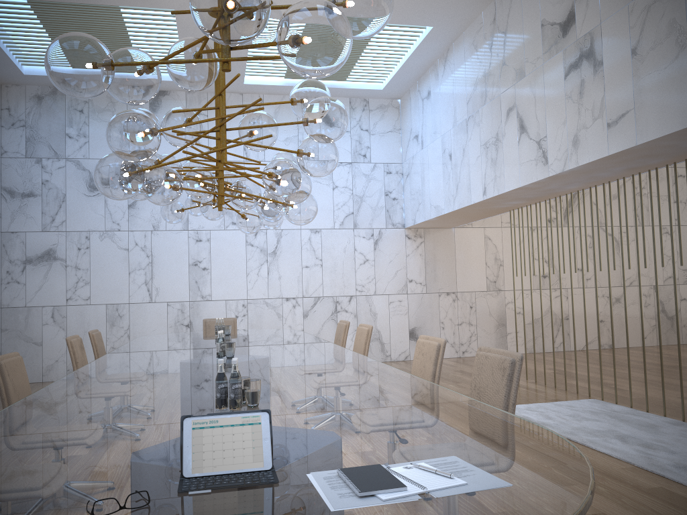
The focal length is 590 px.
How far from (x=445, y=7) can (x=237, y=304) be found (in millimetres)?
5927

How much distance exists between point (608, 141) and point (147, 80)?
4.26m

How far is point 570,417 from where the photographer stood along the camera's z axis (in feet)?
19.2

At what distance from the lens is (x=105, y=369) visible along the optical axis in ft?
13.7

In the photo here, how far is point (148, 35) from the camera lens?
8594mm

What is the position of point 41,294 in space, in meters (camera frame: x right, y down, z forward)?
(-5.03, 0.61, 9.91)

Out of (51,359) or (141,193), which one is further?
(51,359)

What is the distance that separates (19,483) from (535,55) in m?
6.57

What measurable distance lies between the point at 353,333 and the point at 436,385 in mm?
7998

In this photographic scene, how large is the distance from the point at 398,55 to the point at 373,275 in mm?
3940

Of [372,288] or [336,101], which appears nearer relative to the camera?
[336,101]

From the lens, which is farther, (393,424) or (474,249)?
(474,249)

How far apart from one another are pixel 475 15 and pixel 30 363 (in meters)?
8.74

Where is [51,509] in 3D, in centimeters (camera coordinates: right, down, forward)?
(-69, 60, 141)

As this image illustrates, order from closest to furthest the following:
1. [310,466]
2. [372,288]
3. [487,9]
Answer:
[310,466] → [487,9] → [372,288]

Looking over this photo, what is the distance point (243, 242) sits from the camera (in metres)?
10.7

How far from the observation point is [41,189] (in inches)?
394

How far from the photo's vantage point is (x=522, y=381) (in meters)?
8.25

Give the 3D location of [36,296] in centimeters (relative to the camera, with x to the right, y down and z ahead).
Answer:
(-510, 64, 989)

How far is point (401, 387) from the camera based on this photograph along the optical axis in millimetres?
3009

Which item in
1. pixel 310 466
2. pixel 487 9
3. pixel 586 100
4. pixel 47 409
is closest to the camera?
pixel 310 466

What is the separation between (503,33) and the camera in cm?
740

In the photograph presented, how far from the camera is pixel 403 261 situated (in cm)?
1129
